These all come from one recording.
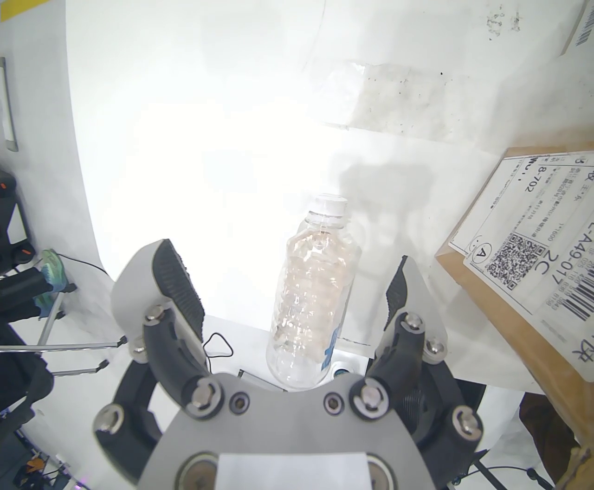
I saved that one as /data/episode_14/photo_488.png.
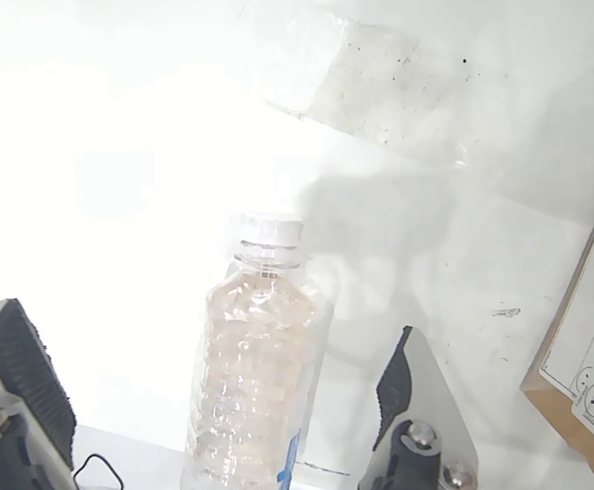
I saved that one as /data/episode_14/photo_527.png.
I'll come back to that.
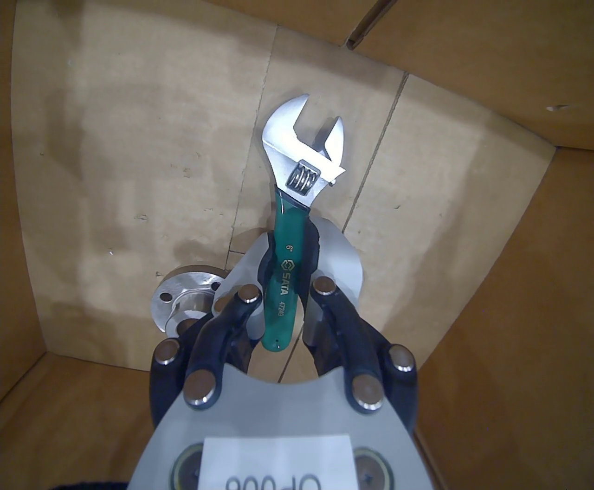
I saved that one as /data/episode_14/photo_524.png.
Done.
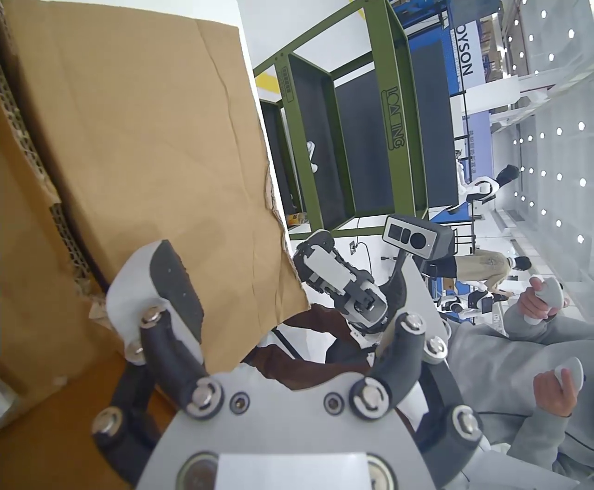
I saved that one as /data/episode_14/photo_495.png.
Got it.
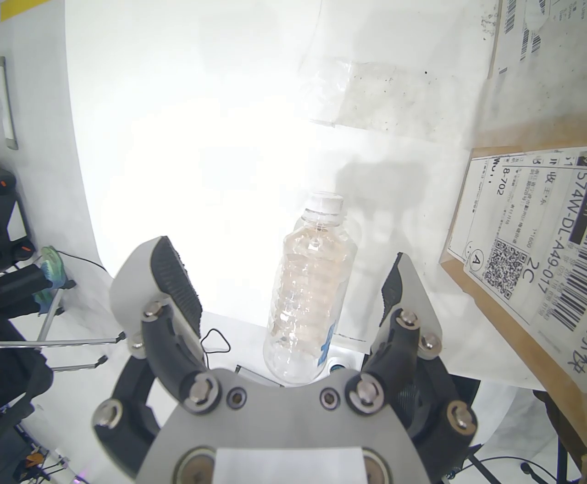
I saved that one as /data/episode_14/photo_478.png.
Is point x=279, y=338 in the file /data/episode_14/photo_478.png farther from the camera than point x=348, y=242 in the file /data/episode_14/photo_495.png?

no

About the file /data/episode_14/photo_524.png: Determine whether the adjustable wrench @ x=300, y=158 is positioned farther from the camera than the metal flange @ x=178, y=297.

no

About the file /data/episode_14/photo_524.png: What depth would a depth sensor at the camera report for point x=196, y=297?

12.6 cm

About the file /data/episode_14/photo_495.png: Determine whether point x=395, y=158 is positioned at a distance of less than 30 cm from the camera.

no

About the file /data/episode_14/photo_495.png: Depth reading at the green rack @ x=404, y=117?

58.8 cm

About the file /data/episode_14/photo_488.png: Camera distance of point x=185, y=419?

5.7 cm

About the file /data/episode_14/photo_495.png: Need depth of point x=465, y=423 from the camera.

6.1 cm

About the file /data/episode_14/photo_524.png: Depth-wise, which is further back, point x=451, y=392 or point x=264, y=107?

point x=451, y=392

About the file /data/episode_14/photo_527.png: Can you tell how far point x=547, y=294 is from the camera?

21.1 cm

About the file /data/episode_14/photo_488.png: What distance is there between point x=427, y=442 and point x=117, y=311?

11.5 cm

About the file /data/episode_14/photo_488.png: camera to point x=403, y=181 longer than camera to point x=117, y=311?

yes

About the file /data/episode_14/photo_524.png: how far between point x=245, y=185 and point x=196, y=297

6.8 cm

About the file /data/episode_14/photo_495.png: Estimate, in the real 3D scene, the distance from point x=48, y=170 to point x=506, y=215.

658.4 cm

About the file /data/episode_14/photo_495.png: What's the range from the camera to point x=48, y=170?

9.2 cm

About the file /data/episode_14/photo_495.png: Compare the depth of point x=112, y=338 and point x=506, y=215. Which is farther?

point x=506, y=215

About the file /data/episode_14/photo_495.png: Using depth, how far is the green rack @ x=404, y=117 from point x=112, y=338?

76.4 cm

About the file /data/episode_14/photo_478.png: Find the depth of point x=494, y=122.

13.3 cm

